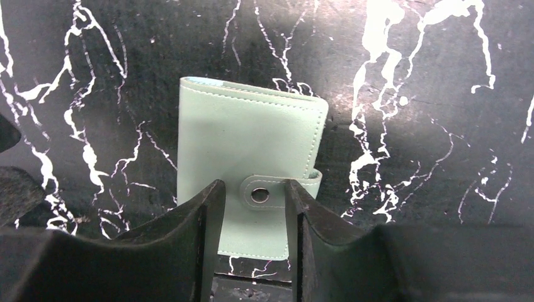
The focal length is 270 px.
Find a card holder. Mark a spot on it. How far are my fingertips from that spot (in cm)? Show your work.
Where the fingertips would meet: at (253, 186), depth ≈ 14.9 cm
Card holder: at (250, 127), depth ≈ 14.0 cm
Forward = object depth − fingertip depth = 14.0 − 14.9 = -0.9 cm
Right of the fingertips ≈ -0.1 cm
Down from the fingertips ≈ -3.1 cm
Straight-line distance = √(forward² + right² + down²) = √((-0.9)² + (-0.1)² + (-3.1)²) = 3.2 cm
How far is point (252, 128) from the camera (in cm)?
14.0
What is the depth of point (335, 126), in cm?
15.3
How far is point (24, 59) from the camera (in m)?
0.150
